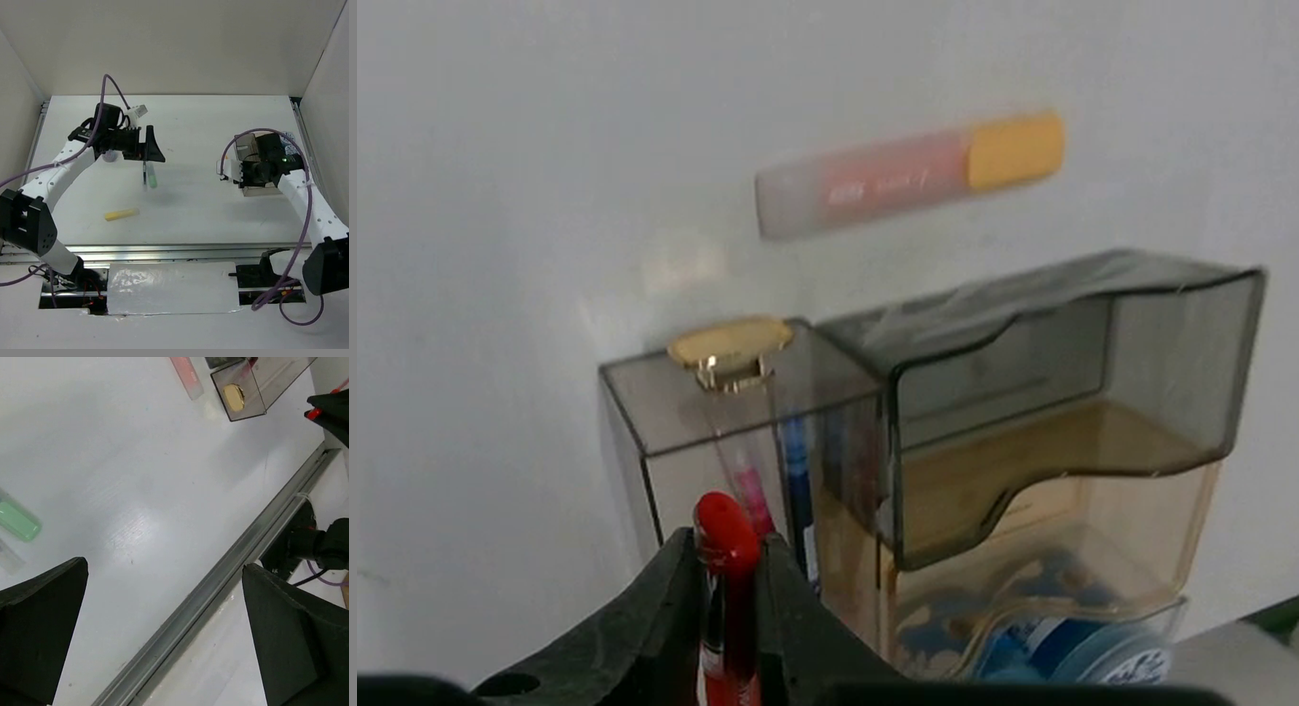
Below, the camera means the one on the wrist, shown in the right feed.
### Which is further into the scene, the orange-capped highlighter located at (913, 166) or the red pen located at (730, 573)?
orange-capped highlighter

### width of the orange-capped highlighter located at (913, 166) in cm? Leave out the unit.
2.5

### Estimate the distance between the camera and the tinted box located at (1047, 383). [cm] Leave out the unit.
34.0

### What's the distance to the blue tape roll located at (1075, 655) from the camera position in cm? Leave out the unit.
34.9

